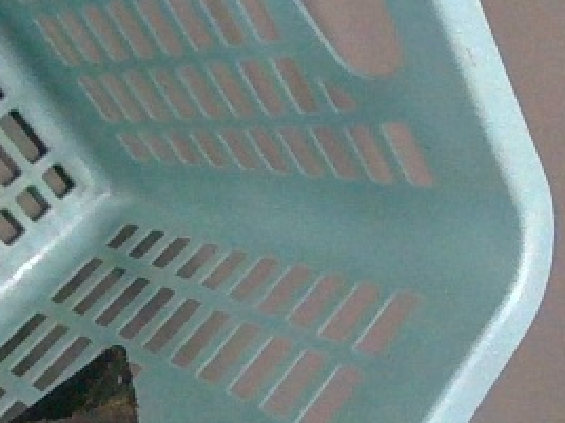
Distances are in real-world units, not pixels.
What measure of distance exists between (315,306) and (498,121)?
0.098 m

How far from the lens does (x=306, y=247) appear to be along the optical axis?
1.015 feet

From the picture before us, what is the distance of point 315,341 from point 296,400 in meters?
0.022

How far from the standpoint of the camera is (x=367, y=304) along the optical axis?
0.911 ft

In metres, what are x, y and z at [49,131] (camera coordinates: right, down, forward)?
(-0.094, -0.033, 0.361)

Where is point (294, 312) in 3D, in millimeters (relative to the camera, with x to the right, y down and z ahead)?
(5, 35, 293)

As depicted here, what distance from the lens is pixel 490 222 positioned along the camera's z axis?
253 mm

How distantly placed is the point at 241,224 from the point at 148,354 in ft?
0.196

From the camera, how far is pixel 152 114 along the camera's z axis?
1.066 ft

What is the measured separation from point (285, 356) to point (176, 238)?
88mm

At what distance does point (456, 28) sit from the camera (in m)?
0.210

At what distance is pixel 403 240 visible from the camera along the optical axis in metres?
0.280

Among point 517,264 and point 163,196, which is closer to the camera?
point 517,264

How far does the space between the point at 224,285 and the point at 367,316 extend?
0.221 feet

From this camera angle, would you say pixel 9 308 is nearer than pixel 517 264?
No

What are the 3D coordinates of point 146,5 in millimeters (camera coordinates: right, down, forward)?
(-43, -66, 278)

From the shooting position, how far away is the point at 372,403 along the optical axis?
0.250 meters

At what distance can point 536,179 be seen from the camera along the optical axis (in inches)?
9.51

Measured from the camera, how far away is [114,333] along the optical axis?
33.0 centimetres

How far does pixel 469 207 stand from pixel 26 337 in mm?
186
